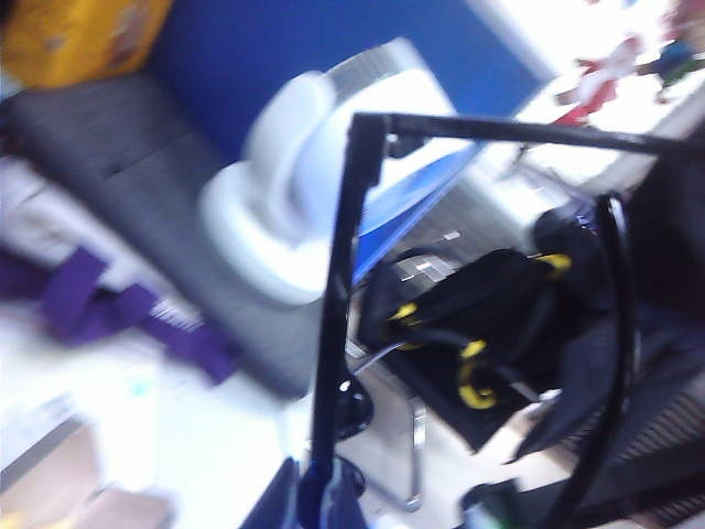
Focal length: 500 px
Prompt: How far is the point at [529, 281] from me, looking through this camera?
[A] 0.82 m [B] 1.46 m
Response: B

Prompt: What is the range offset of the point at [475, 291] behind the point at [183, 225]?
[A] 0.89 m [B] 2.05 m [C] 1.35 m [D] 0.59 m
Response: A

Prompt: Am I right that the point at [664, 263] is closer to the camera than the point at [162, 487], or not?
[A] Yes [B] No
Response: A

